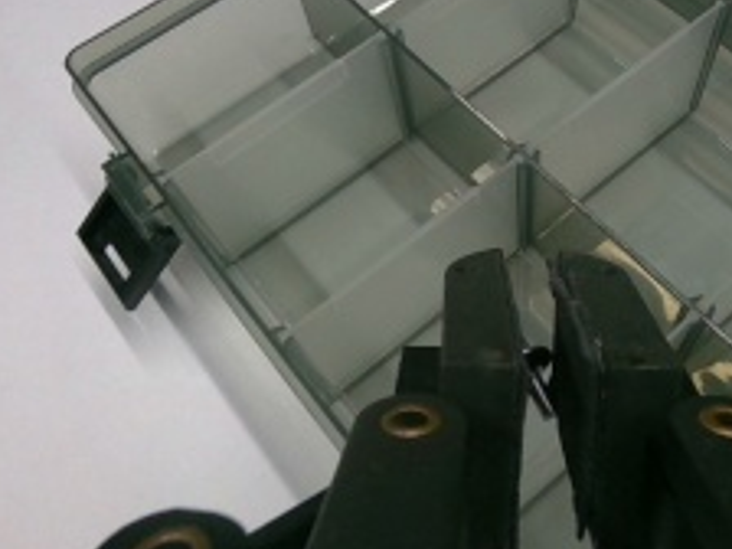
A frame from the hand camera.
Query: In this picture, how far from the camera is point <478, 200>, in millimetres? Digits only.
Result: 147
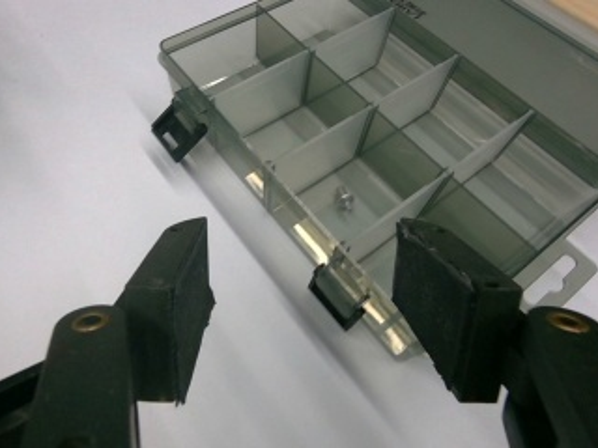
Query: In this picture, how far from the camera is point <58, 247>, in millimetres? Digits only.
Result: 193
